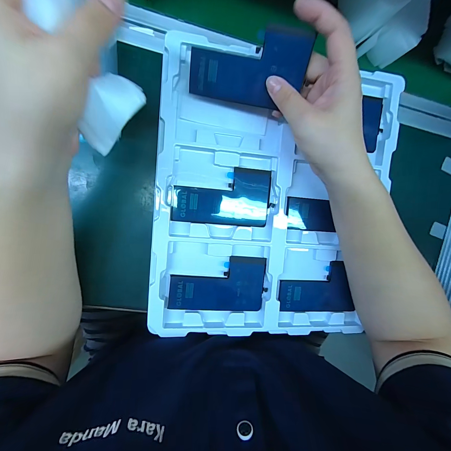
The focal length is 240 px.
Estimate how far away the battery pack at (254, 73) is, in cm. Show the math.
Opposite edges: (190, 67), (307, 67)
Actual size ≈ 11.0 cm
Size in the image = 307 − 190 = 117 px
Depth = focal length × actual size ÷ size in the image = 240 × 11.0 ÷ 117 = 22.6 cm
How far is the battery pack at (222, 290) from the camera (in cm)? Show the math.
Opposite edges: (170, 280), (263, 283)
Actual size ≈ 10.9 cm
Size in the image = √((263 − 170)² + (283 − 280)²) = 93 px
Depth = focal length × actual size ÷ size in the image = 240 × 10.9 ÷ 93 = 28.1 cm
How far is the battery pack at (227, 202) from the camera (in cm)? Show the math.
Opposite edges: (173, 192), (269, 198)
Actual size ≈ 11.0 cm
Size in the image = √((269 − 173)² + (198 − 192)²) = 96 px
Depth = focal length × actual size ÷ size in the image = 240 × 11.0 ÷ 96 = 27.5 cm
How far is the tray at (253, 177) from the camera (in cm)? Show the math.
Opposite edges: (236, 45), (236, 336)
Actual size ≈ 34.0 cm
Size in the image = 336 − 45 = 291 px
Depth = focal length × actual size ÷ size in the image = 240 × 34.0 ÷ 291 = 28.0 cm
